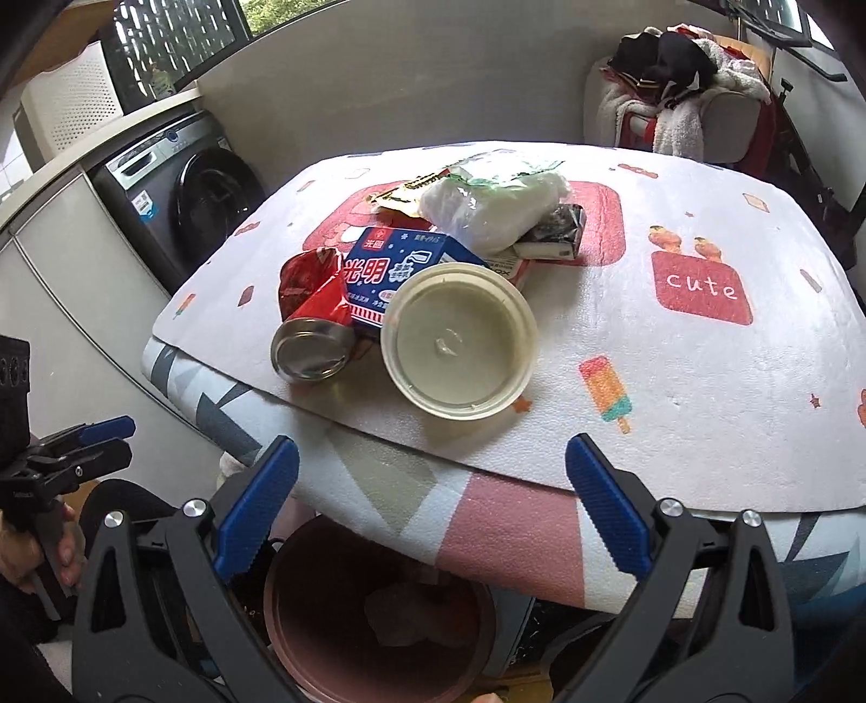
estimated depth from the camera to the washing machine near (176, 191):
64.3 centimetres
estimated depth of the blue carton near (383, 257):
23.0 centimetres
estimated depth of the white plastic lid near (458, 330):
19.6 centimetres
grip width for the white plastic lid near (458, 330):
9.1 centimetres
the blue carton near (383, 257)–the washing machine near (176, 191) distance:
87.5 centimetres
